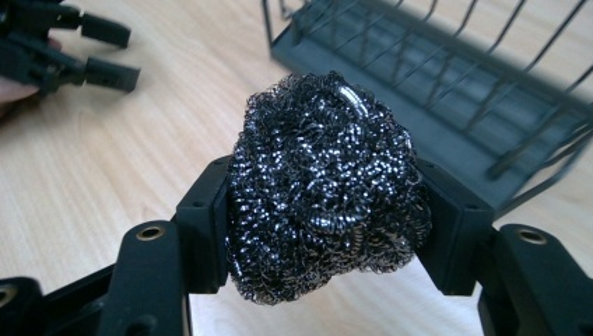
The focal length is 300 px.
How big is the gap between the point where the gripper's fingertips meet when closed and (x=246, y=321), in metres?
0.112

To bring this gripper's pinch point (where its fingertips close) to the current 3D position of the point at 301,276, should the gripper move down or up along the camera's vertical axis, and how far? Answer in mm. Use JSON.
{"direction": "down", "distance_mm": 20}

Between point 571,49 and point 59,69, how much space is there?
42.8 centimetres

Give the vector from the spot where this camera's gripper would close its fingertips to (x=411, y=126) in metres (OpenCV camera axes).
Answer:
(0.075, -0.039, 0.105)

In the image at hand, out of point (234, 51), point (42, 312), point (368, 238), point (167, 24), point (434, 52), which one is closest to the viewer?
point (42, 312)

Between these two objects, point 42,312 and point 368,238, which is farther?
point 368,238

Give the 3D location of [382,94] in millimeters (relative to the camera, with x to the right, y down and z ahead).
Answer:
(67, -57, 232)

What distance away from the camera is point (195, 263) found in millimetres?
74

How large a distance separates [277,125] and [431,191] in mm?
46

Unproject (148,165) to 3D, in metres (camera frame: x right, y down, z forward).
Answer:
(-0.115, -0.002, 0.239)

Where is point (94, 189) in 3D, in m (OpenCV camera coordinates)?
(-0.154, 0.016, 0.232)

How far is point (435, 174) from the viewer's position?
0.298 ft

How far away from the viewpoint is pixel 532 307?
0.171 ft

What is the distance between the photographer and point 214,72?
0.287m

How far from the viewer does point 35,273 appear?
0.203 meters

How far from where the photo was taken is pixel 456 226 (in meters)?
0.074

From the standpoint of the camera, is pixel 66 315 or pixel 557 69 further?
pixel 557 69

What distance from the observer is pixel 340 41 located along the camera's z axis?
257mm

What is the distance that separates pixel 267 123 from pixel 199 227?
0.034 metres

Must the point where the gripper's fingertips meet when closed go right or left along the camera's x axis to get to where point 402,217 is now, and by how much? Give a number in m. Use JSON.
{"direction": "right", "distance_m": 0.018}

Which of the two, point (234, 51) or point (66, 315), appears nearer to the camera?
point (66, 315)

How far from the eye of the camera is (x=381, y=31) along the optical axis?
0.252 metres

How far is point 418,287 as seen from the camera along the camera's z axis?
0.592 ft

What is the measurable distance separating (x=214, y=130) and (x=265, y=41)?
0.115 meters

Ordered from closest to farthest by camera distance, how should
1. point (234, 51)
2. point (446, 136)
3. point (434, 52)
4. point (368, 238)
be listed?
point (368, 238) < point (446, 136) < point (434, 52) < point (234, 51)

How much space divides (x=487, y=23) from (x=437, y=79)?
14.3cm

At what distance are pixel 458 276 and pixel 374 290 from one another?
11.4cm
